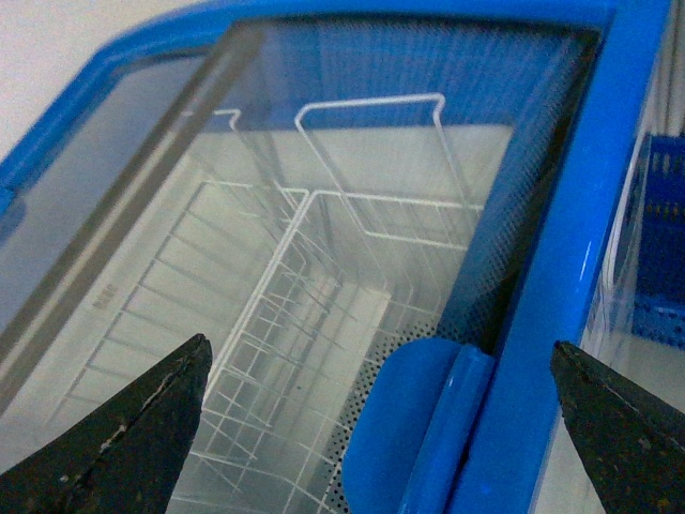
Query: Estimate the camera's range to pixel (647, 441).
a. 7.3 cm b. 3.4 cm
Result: a.
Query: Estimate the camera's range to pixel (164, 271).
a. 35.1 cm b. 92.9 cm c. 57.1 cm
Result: c.
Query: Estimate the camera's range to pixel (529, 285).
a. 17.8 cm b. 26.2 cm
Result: a.
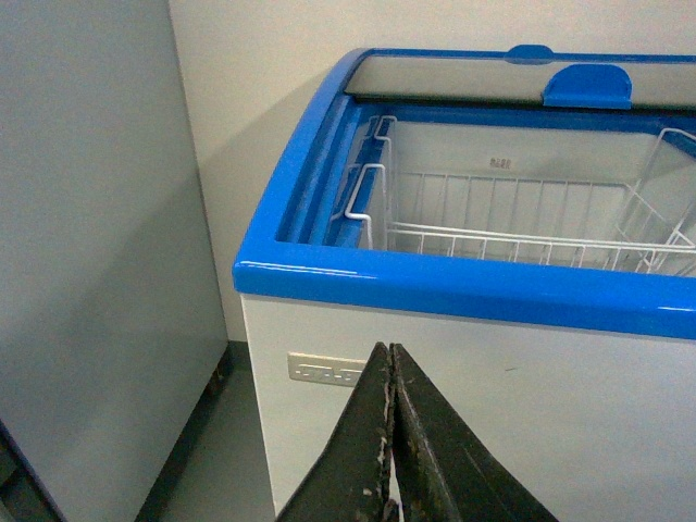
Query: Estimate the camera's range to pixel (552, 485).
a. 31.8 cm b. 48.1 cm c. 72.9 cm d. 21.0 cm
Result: a.
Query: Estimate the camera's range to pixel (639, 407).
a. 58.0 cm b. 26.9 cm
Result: b.
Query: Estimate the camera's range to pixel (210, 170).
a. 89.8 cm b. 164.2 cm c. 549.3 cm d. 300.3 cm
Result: a.
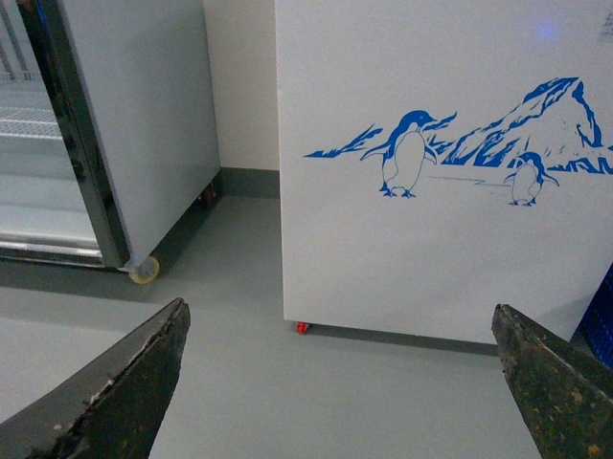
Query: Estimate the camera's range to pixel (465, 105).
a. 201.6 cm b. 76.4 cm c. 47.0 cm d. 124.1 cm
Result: c.
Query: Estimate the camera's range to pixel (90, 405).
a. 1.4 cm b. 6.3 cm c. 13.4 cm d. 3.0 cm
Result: b.
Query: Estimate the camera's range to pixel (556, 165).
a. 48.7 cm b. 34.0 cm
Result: a.
